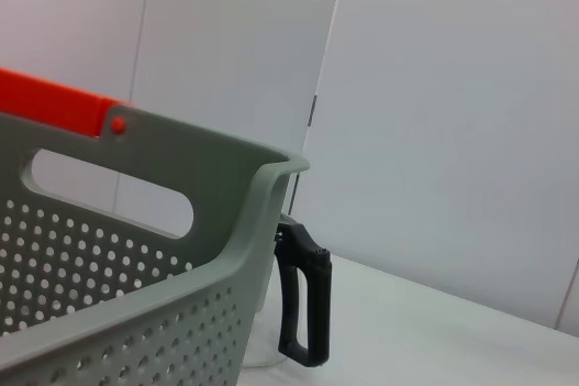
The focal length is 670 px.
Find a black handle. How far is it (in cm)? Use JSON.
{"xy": [297, 251], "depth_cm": 50.1}
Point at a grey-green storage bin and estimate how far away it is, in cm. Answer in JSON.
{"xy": [103, 385], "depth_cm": 20.4}
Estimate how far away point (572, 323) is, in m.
0.856
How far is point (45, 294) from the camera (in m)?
0.395
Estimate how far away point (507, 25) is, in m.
0.828
